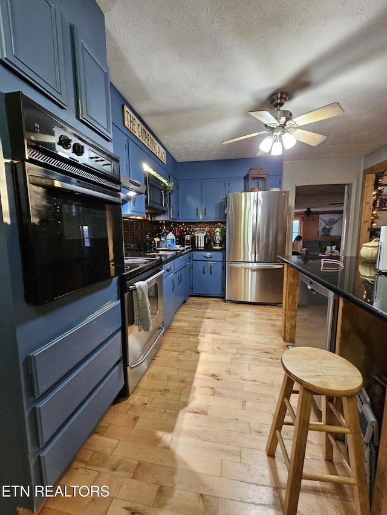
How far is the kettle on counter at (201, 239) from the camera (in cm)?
377.3
